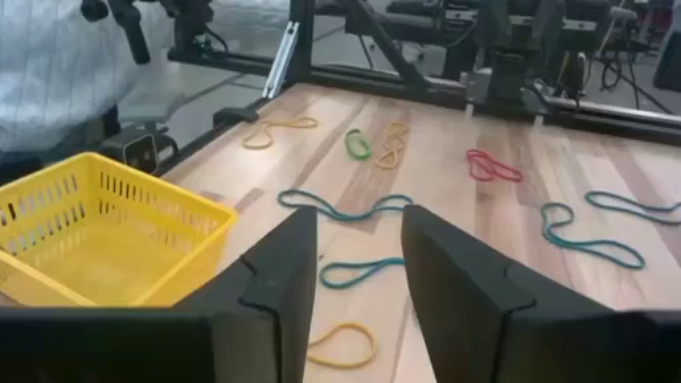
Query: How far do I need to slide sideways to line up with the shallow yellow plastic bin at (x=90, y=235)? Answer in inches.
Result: 7.5 to the left
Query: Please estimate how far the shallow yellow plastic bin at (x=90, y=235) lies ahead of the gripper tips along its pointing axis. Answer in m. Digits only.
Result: 0.191
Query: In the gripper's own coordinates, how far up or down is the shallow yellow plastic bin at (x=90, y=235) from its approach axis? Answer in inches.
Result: 4.9 down
